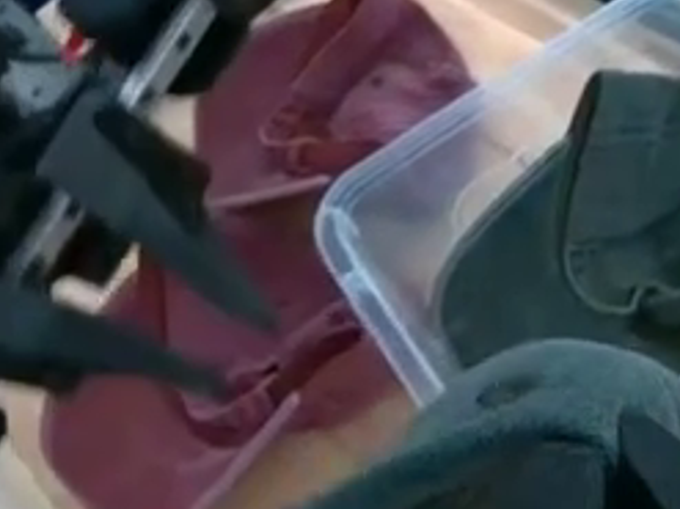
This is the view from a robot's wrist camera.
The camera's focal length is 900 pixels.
Estimate the camera's range to the point at (86, 326). Answer in meters. Digits only.
=> 0.267
The point at (249, 504) or the point at (673, 105), farther from camera?
=> point at (249, 504)
The point at (601, 37) is how far from the camera? Answer in meters. Digits only.
=> 0.431
Which of the point at (166, 64) and the point at (150, 265) is the camera farther from?
=> point at (150, 265)
What depth does the camera see the point at (169, 17) at? Answer in meters. Digits only.
=> 0.294
